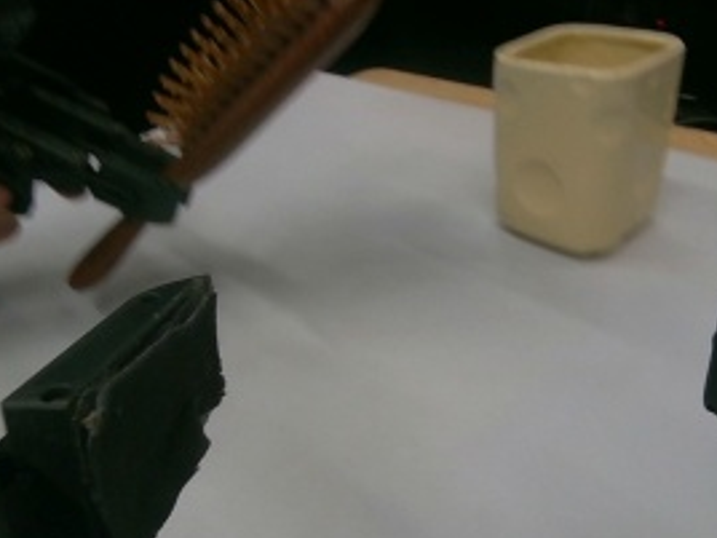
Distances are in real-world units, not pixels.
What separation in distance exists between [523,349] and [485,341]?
1.9 centimetres

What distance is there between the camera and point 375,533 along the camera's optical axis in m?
0.212

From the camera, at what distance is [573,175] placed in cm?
30.2

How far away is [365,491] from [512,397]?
0.254 ft

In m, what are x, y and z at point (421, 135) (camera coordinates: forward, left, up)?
(0.513, -0.056, 0.118)

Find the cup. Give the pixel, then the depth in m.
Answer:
(587, 127), 0.283 m

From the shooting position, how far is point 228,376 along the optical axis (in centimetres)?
29.3

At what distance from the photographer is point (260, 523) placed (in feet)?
0.732

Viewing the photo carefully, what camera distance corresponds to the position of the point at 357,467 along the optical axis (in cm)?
23.7

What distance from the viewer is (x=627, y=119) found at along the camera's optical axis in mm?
280

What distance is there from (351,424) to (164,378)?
0.188m

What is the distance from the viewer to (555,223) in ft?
1.071

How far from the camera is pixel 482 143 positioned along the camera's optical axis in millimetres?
484

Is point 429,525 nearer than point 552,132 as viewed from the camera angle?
Yes

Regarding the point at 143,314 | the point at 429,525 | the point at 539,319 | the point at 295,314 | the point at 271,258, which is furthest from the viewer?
the point at 271,258

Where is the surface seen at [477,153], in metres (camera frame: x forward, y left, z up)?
(0.469, -0.097, 0.094)

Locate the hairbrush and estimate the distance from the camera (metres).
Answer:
(263, 36), 0.252 metres

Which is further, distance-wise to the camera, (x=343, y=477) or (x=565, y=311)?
(x=565, y=311)

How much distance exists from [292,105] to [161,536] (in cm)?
47.9
